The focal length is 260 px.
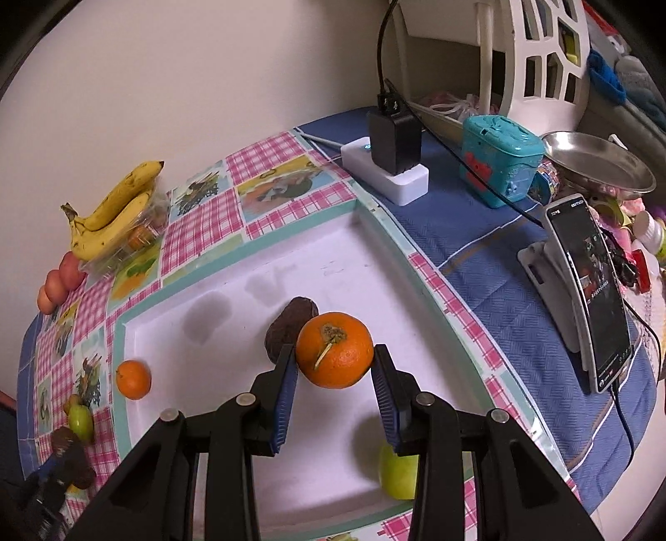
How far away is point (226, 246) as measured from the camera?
0.260 m

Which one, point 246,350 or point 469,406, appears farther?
point 246,350

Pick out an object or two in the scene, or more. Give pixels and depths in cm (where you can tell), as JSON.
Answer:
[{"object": "teal box", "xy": [498, 160], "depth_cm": 18.7}, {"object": "white charger block", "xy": [389, 179], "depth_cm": 24.3}, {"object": "propped phone", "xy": [592, 292]}, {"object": "steel bowl", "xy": [599, 162]}]

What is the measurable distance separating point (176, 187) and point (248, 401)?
0.480 metres

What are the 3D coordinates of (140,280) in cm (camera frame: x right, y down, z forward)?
(-25.6, -0.8, 27.1)

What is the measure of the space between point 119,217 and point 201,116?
0.220 m

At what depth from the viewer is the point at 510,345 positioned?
0.519ft

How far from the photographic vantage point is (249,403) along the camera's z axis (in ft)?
0.239

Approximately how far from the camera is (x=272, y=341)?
165 mm

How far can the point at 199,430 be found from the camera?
0.063 m

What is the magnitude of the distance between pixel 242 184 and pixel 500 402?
1.292 feet

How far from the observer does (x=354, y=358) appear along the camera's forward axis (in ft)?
0.326

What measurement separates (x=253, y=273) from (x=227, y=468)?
203mm

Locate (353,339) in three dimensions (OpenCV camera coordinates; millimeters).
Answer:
(9, 22, 102)

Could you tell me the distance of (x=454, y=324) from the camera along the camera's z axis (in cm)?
15.0

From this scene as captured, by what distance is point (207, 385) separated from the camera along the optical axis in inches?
7.28

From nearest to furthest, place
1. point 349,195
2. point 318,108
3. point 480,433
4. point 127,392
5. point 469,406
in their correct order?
1. point 480,433
2. point 469,406
3. point 127,392
4. point 349,195
5. point 318,108

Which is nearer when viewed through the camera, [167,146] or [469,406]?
[469,406]
